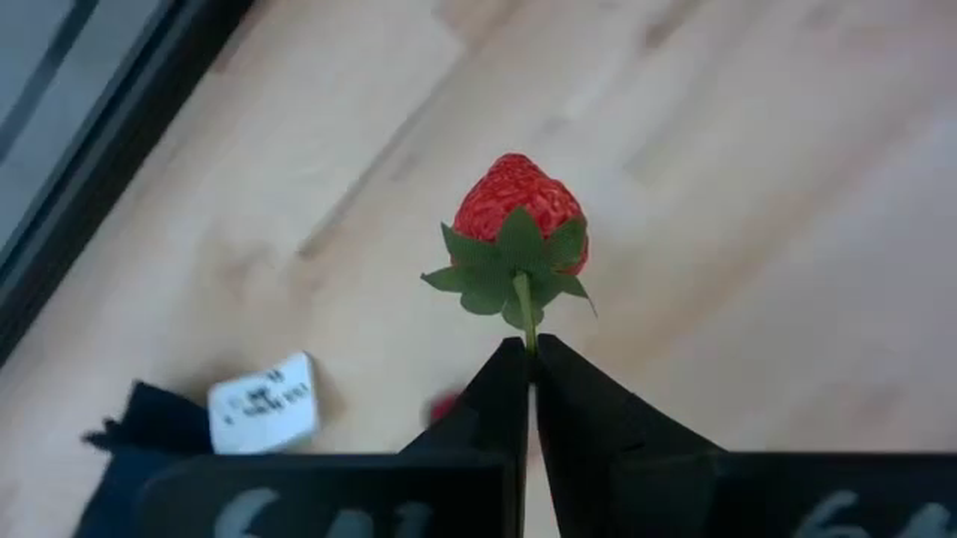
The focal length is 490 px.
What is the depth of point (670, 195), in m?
0.166
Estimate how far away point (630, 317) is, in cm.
17.1
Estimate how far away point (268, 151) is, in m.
0.215
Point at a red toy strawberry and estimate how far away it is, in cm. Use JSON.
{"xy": [516, 239], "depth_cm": 10.4}
